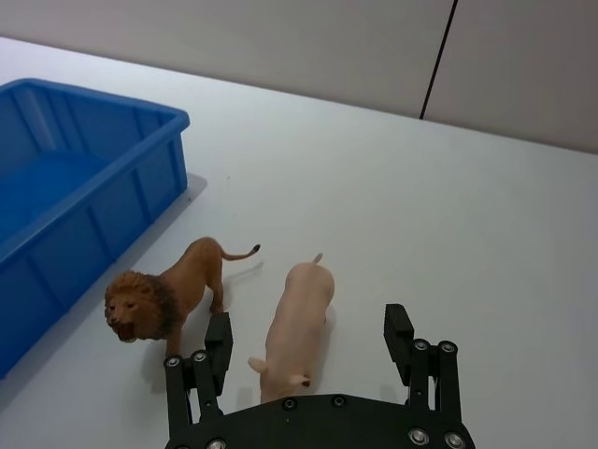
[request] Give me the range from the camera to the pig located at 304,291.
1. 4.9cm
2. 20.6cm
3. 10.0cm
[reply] 2
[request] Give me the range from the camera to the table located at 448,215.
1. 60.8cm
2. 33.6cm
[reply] 2
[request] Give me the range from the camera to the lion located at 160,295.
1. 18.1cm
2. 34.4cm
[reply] 1
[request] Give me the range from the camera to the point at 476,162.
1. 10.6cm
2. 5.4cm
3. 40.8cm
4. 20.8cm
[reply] 3
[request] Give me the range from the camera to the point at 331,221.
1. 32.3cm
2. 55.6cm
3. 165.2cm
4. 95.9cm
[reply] 1
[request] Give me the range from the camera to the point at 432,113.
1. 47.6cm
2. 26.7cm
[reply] 1
